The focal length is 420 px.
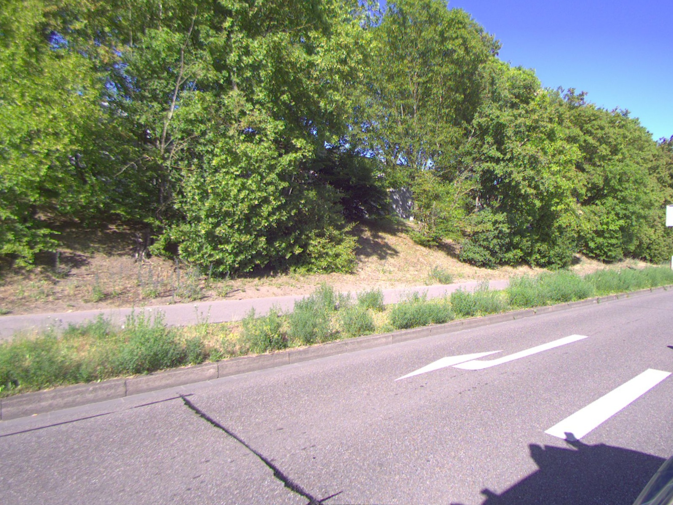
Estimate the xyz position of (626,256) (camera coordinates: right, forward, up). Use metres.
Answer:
(22.94, 32.30, -0.28)

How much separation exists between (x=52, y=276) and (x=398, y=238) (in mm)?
12680

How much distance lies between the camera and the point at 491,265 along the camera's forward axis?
18.3 m

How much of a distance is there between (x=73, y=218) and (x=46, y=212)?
2.08ft

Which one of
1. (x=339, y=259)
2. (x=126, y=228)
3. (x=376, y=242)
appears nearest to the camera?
(x=126, y=228)

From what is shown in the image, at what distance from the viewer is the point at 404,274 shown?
14303 mm

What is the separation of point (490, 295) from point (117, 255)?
29.4 ft

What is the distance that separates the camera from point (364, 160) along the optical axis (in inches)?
619

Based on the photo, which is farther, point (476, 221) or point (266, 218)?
point (476, 221)

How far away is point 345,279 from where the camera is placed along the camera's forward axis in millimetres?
12527

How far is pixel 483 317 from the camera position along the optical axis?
8659 millimetres

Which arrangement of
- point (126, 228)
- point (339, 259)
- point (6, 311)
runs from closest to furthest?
point (6, 311), point (126, 228), point (339, 259)

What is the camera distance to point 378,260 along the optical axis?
15.2 m

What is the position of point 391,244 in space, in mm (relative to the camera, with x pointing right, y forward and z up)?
(2277, 17154, 338)

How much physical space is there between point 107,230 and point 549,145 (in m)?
16.5

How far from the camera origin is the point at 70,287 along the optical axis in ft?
27.7

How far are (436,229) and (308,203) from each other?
8227 mm

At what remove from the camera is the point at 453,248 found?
19218 mm

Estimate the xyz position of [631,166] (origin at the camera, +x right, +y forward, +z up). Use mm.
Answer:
(18039, 24869, 5074)

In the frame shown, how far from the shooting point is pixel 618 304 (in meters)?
12.0

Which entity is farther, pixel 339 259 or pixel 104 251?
pixel 339 259

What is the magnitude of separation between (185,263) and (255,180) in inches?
105

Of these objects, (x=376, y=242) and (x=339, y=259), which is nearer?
(x=339, y=259)
